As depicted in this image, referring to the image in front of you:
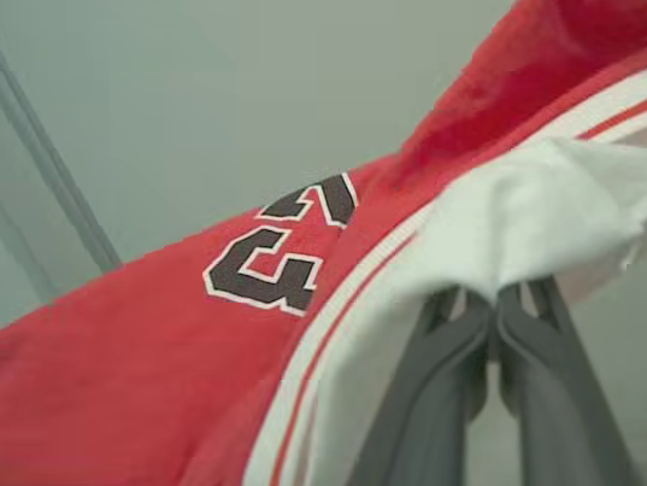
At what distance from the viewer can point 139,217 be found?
85.7cm

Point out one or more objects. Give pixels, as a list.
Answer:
- jersey (545,208)

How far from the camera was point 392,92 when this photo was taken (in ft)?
1.796

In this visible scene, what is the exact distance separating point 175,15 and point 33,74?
0.292 m

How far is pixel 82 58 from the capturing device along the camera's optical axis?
2.594ft

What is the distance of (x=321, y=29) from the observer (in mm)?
557

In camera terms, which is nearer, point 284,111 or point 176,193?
point 284,111

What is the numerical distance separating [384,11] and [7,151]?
637 mm

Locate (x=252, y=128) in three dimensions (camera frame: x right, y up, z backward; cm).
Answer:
(-7.4, 12.4, -67.3)

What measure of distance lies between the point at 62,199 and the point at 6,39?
219 millimetres

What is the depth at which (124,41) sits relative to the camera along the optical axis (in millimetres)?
731

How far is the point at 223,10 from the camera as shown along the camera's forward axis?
0.614 metres

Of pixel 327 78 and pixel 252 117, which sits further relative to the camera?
pixel 252 117

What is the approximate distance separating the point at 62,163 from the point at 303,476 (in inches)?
33.86

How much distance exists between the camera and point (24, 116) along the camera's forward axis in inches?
35.03

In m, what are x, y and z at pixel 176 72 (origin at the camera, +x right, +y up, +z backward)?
(-0.158, 0.189, -0.702)

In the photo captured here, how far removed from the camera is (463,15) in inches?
18.63
